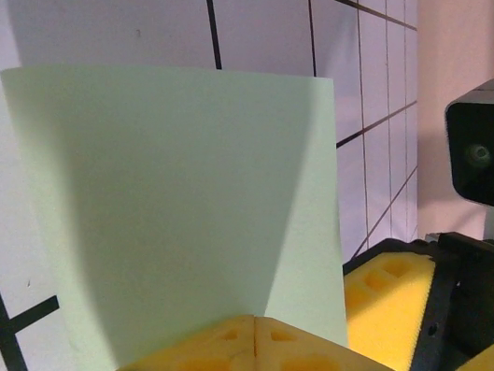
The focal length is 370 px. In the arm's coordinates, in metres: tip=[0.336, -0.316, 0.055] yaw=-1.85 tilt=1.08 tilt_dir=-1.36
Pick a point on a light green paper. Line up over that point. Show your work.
Light green paper: pixel (183, 182)
Where the gripper would land: (131, 306)
Offset right in the picture ≈ -0.014 m (measured parallel to the ground, though from here the point appears right of the landing spot)
Offset up in the picture ≈ 0.039 m
Picture right, in the arm's axes = (cos(yaw), sin(yaw)) = (cos(-1.85), sin(-1.85)) = (-0.276, -0.961)
Picture up, in the arm's axes = (-sin(yaw), cos(yaw)) = (0.961, -0.276)
Move = offset right × picture right + offset up × picture up = -0.014 × (-0.276, -0.961) + 0.039 × (0.961, -0.276) = (0.041, 0.003) m
New position = tip + move = (0.336, -0.316) + (0.041, 0.003) = (0.377, -0.313) m
Distance to move = √(0.041² + 0.003²) = 0.041 m
Lined up before moving (within 0.02 m)? 0.041 ≥ 0.02, so no
